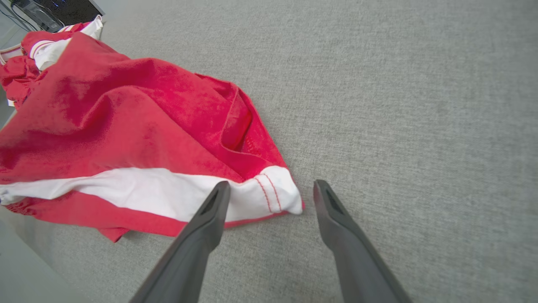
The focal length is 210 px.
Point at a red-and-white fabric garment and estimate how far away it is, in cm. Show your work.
Location: (129, 131)
Endpoints: (131, 229), (184, 70)
Size in the image = √((184 - 131)² + (229 - 70)²) = 168 px
Physical size ≈ 11.4 cm
Depth = focal length × physical size / size in the image = 210 × 11.4 / 168 = 14.2 cm
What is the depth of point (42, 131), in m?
0.15
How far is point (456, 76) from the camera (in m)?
0.12
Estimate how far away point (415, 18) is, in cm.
15.1
